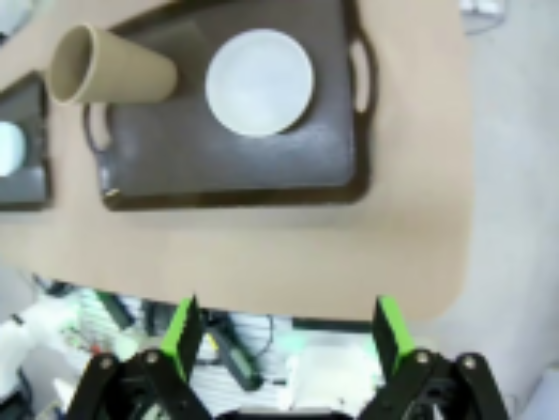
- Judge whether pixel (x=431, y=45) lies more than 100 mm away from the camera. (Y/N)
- Y.
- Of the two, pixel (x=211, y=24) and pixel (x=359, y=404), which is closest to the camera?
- Pixel (x=211, y=24).
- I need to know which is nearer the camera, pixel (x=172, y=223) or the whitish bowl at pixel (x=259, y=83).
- The whitish bowl at pixel (x=259, y=83).
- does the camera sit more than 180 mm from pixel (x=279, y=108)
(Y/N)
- Y.
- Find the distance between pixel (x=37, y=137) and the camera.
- ~490 mm.
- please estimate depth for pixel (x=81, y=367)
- ~844 mm.
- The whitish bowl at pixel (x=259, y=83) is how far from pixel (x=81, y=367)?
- ~1054 mm.
